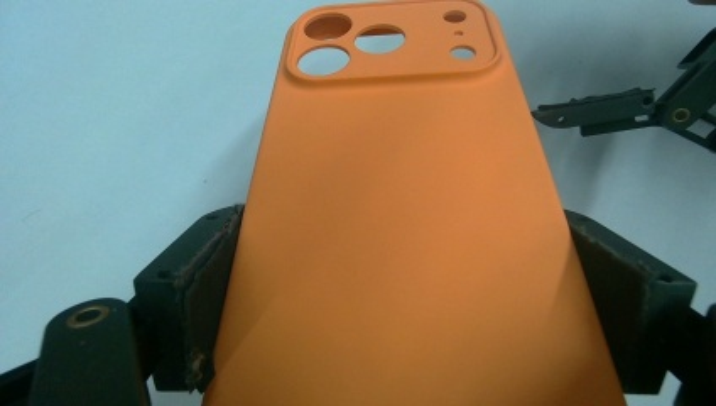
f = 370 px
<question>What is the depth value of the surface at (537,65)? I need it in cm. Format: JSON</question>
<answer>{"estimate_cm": 21.9}</answer>
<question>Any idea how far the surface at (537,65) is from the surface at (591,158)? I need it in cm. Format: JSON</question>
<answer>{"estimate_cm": 6.7}</answer>
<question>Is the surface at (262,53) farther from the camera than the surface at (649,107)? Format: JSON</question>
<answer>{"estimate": true}</answer>
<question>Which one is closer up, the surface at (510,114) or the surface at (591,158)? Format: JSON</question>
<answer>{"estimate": "surface at (510,114)"}</answer>
